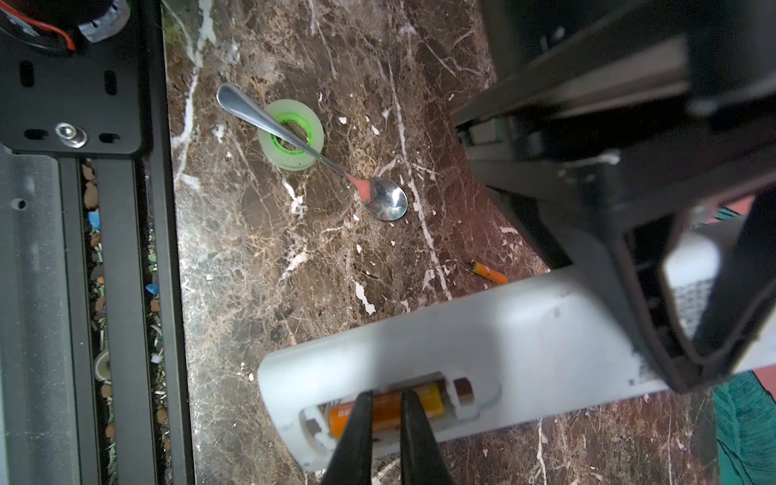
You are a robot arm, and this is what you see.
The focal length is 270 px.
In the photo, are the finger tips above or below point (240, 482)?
Above.
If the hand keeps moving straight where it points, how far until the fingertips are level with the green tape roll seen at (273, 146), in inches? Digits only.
6.5
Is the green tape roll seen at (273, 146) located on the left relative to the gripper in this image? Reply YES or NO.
YES.
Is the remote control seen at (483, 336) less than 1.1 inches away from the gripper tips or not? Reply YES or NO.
NO.
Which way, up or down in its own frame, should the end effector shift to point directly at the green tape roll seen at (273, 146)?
up
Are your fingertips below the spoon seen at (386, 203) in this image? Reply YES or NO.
YES.
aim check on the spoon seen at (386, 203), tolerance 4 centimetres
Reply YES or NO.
YES.
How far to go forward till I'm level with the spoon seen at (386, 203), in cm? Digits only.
16.3
